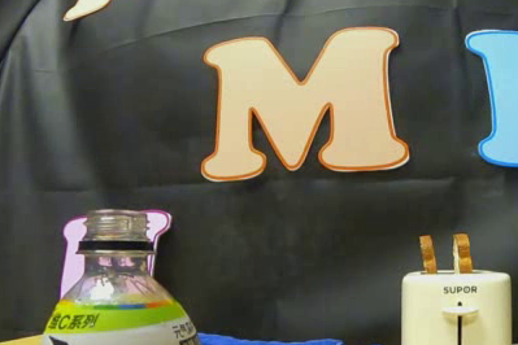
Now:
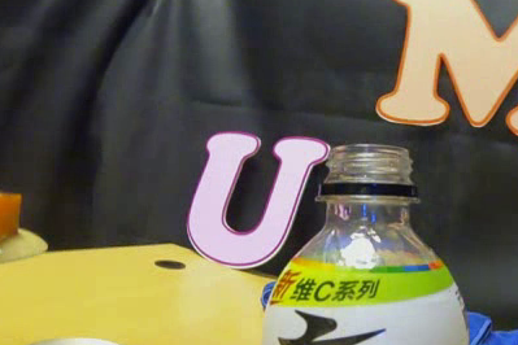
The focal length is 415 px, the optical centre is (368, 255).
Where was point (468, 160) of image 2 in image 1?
[292, 202]
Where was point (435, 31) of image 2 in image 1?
[244, 87]
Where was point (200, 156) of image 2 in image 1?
[59, 244]
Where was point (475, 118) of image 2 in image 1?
[290, 162]
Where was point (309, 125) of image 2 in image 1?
[149, 198]
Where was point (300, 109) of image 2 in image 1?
[139, 184]
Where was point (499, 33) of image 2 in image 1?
[300, 76]
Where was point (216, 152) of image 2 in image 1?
[72, 238]
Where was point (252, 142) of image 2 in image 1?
hidden
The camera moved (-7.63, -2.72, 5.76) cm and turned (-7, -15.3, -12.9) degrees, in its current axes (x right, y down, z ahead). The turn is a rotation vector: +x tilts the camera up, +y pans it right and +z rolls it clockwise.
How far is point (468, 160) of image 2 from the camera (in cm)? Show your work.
In image 1: (292, 202)
Lens distortion: too large to triangulate
Depth by eye ≈ 64.9 cm
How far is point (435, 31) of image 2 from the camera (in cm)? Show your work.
In image 1: (244, 87)
Lens distortion: too large to triangulate
Depth by eye ≈ 62.4 cm
